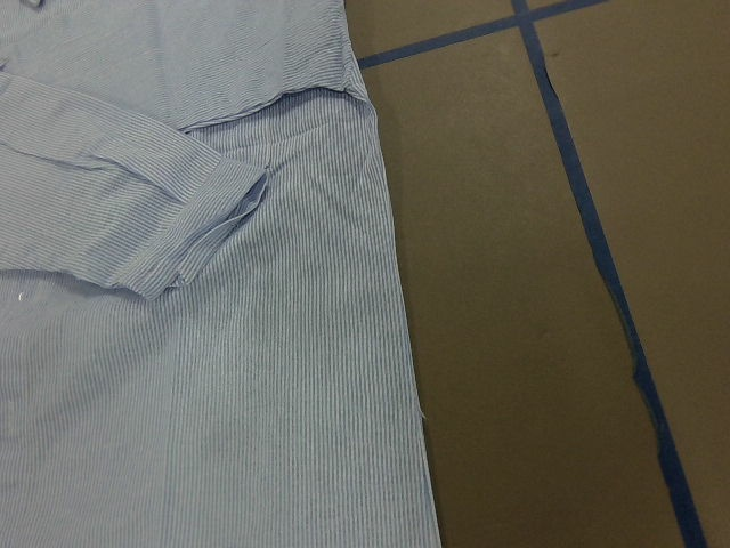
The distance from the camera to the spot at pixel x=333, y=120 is 37.1cm.
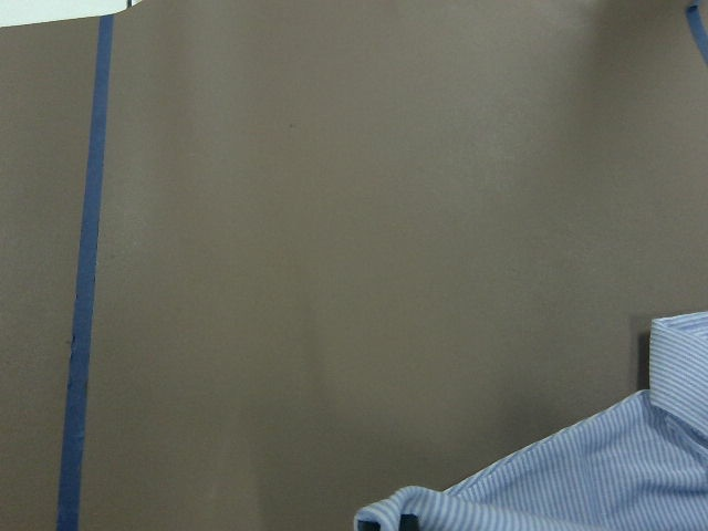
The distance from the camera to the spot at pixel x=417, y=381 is 25.5cm.
